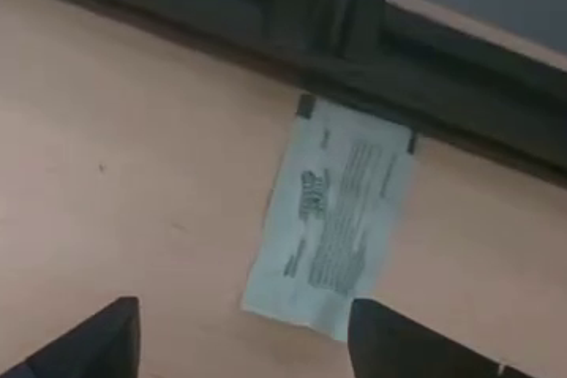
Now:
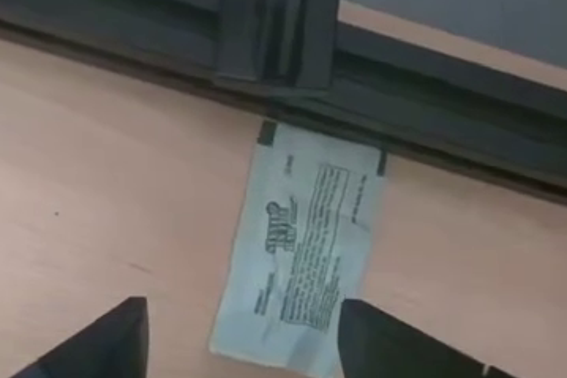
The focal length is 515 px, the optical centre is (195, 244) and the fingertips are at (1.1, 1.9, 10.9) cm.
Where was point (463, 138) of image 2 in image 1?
[493, 121]
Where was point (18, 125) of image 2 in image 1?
[69, 83]
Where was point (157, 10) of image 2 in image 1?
out of view
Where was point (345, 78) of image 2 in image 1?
[387, 56]
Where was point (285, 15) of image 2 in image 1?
out of view
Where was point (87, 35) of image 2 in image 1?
out of view
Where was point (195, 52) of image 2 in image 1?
[244, 21]
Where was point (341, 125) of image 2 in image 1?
[378, 103]
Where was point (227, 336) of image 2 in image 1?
[258, 295]
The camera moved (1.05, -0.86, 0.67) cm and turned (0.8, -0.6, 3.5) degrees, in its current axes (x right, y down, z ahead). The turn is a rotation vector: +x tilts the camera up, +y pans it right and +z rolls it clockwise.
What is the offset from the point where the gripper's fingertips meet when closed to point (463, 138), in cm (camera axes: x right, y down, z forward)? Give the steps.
In image 1: (493, 121)
Lens distortion: small
With the camera's turn undone = (493, 121) rotated by (-0.8, 0.6, -3.5) degrees = (491, 110)
Parallax in x = 491 − 463 = 28 px
Pixels from centre = 491 − 195 = 296 px
Depth = (focal length × move right − pixels from centre × move ahead) ÷ parallax = (515 × 1.05 − 296 × 0.67) ÷ 28 = (540.75 − 198.32) ÷ 28 = 342.43 ÷ 28 = 12.2 cm
Right of the camera = (x − centre x) × depth ÷ focal length = (463 − 195) × 12.2 ÷ 515 = 6.3 cm
Down from the camera = (y − centre y) × depth ÷ focal length = (138 − 244) × 12.2 ÷ 515 = -2.5 cm
Offset = (right, down, depth) − fingertips = (6.3, -2.5, 12.2) − (1.1, 1.9, 10.9) = (5.2, -4.4, 1.3) cm
Between the fingers? no
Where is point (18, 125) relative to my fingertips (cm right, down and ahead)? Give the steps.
In image 1: (69, 83)
Lens distortion: small
With the camera's turn undone = (69, 83) rotated by (-0.8, 0.6, -3.5) degrees = (66, 99)
Parallax in x = 66 − 18 = 48 px
Pixels from centre = 66 − 195 = -129 px
Depth = (focal length × move right − pixels from centre × move ahead) ÷ parallax = (515 × 1.05 − (-129) × 0.67) ÷ 48 = (540.75 − (-86.43)) ÷ 48 = 627.18 ÷ 48 = 13.1 cm
Right of the camera = (x − centre x) × depth ÷ focal length = (18 − 195) × 13.1 ÷ 515 = -4.5 cm
Down from the camera = (y − centre y) × depth ÷ focal length = (125 − 244) × 13.1 ÷ 515 = -3.0 cm
Offset = (right, down, depth) − fingertips = (-4.5, -3.0, 13.1) − (1.1, 1.9, 10.9) = (-5.6, -4.9, 2.2) cm
Between the fingers? no
